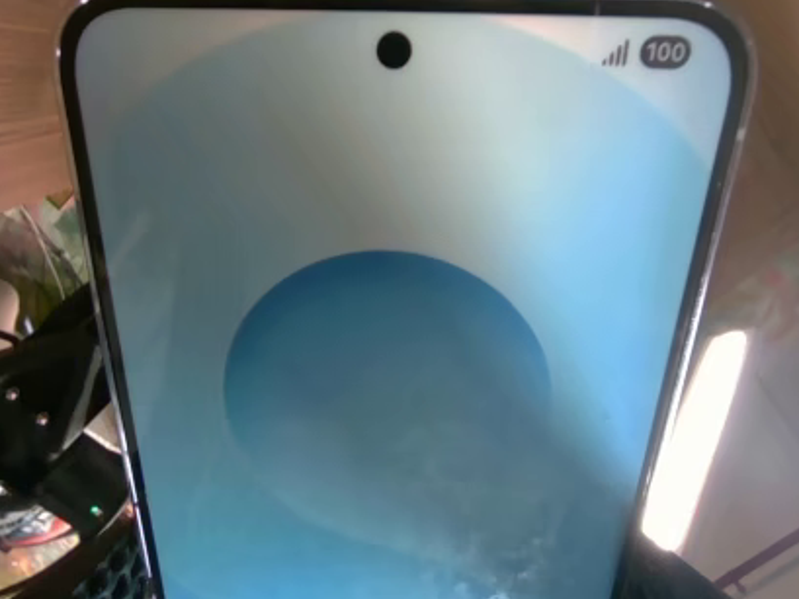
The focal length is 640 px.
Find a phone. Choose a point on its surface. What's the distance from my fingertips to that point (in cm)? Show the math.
Where the fingertips would meet: at (381, 559), depth ≈ 9.5 cm
Phone: at (401, 174), depth ≈ 6.9 cm
Forward = object depth - fingertip depth = 6.9 - 9.5 = -2.6 cm
Right of the fingertips ≈ 0.2 cm
Down from the fingertips ≈ -5.1 cm
Distance = sqrt(forward^2 + right^2 + down^2) = sqrt((-2.6)^2 + 0.2^2 + (-5.1)^2) = 5.7 cm
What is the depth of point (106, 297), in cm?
7.6
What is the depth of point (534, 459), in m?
0.08
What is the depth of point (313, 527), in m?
0.09
